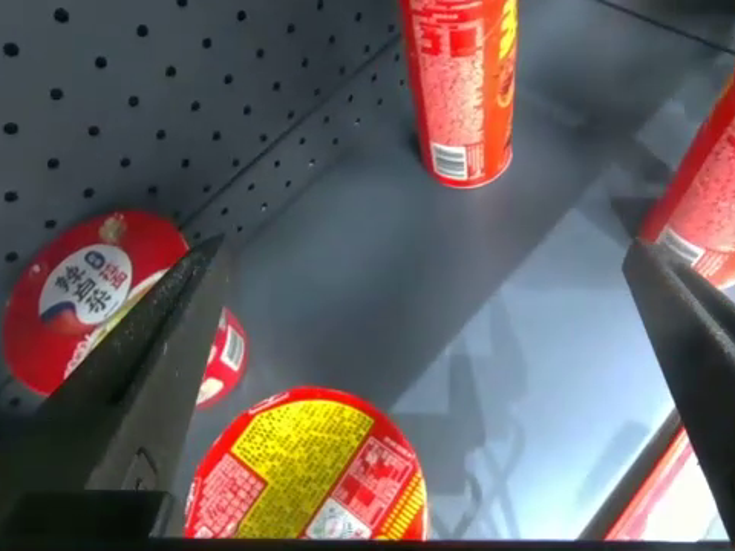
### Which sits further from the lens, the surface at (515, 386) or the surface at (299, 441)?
the surface at (515, 386)

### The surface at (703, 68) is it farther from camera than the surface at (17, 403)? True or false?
true

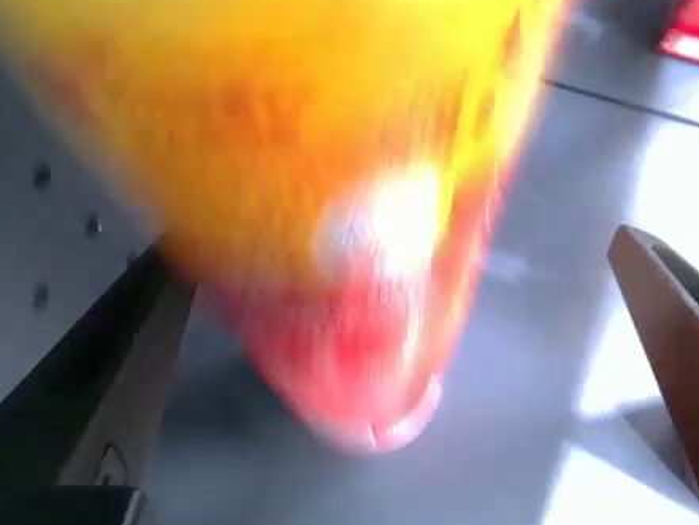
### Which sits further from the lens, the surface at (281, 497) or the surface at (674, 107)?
the surface at (674, 107)

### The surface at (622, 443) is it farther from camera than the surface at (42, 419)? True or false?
true

